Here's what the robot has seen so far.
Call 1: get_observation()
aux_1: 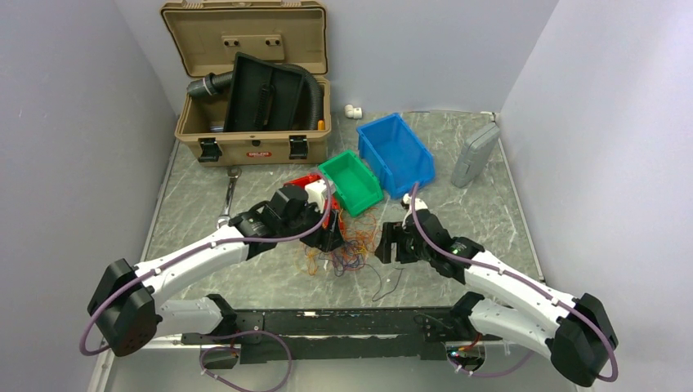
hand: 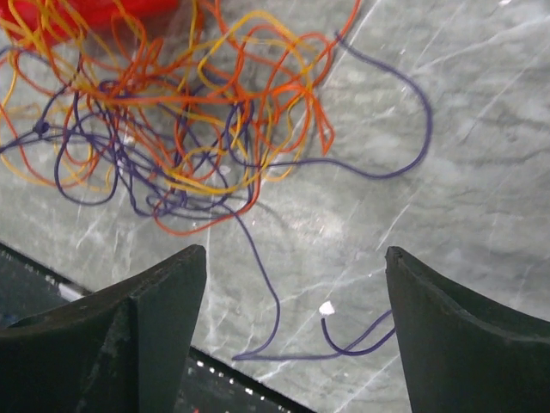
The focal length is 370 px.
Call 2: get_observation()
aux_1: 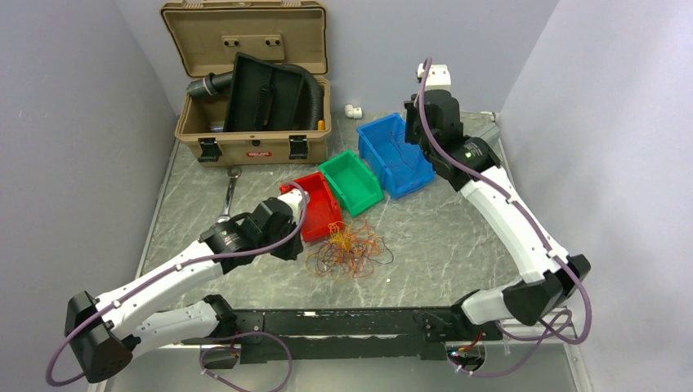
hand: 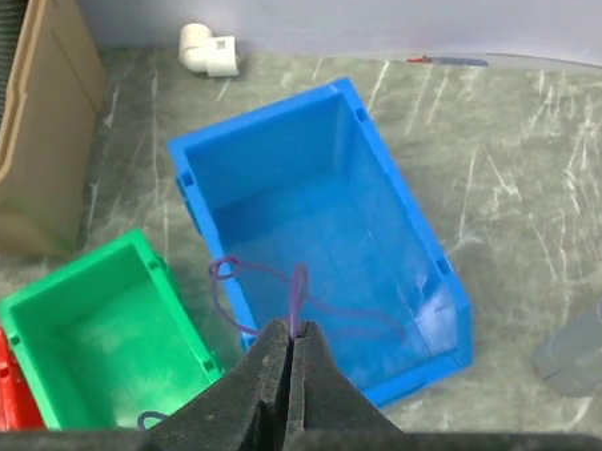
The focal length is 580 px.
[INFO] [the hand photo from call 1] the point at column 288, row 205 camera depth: 22.3 cm
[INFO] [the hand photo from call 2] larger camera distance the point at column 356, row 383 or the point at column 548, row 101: the point at column 548, row 101
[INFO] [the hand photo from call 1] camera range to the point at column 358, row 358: 22.0 cm
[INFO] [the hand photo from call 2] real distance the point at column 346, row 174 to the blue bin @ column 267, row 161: 7.5 cm
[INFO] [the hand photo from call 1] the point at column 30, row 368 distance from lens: 5.9 cm
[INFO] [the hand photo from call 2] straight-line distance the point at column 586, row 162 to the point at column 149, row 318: 43.8 cm
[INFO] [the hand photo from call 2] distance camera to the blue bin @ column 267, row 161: 50.1 cm
